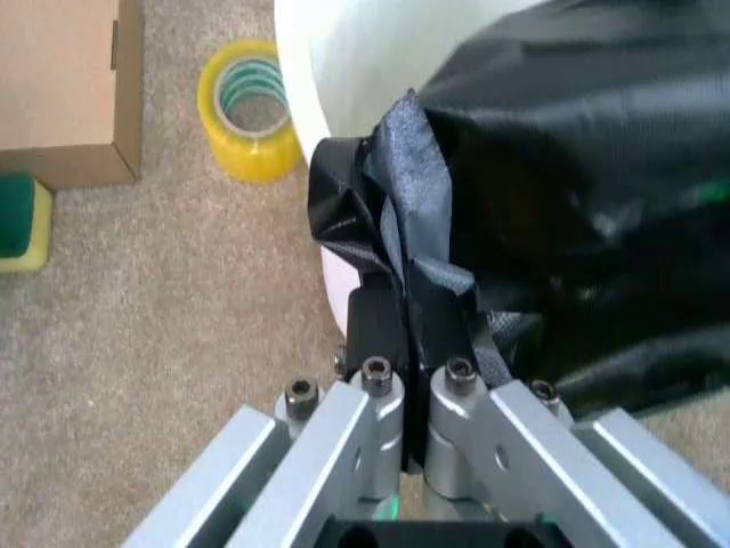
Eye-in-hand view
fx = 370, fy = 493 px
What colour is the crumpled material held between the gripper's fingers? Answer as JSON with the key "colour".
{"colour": "black"}
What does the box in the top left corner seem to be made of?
It seems to be made of brown cardboard.
Tell me if the yellow tape roll located at column 249, row 111 is beyond 83 cm from the camera. (Y/N)
N.
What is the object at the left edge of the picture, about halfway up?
It is a sponge with a green side and a yellow side.
